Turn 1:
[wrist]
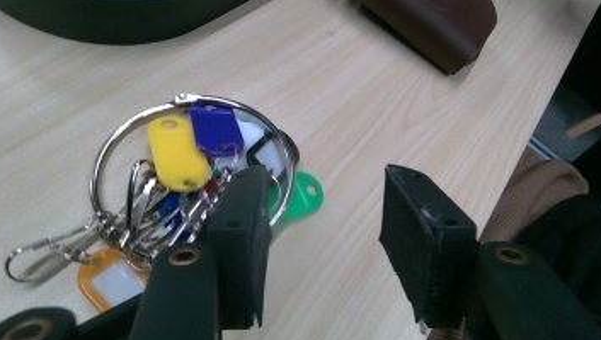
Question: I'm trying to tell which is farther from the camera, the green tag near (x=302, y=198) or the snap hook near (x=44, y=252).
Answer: The green tag

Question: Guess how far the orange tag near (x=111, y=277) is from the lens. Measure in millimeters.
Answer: 144mm

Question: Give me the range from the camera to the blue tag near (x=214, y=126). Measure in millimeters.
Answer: 171mm

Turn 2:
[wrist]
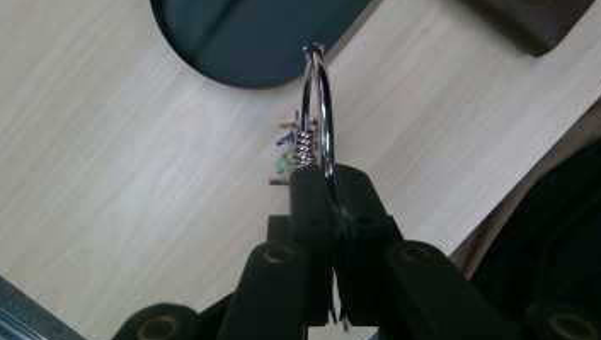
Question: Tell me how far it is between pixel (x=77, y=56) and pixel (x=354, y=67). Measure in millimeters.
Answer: 231mm

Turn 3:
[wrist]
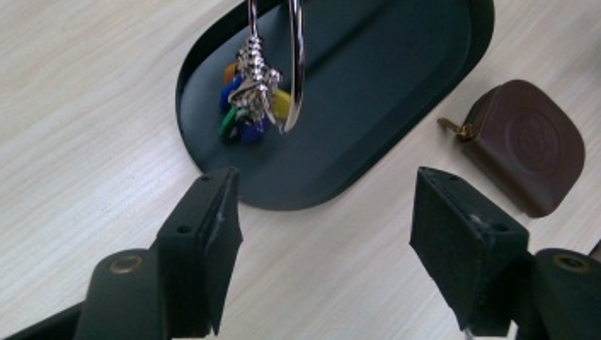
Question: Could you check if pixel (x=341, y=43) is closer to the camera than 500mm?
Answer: Yes

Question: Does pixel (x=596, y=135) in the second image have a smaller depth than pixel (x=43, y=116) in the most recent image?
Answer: No

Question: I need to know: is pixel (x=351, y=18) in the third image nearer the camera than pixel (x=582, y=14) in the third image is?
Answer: Yes

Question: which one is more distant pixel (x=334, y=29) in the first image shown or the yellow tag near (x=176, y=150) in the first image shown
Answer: Pixel (x=334, y=29) in the first image shown

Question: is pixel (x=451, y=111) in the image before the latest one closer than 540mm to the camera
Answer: Yes

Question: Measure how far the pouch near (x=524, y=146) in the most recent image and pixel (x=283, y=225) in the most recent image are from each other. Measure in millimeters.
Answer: 207mm

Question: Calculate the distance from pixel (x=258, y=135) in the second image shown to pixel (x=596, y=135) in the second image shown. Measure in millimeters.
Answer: 339mm

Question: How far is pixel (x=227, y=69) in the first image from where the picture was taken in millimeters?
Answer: 209mm

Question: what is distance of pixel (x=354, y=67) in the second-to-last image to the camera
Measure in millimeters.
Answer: 310mm

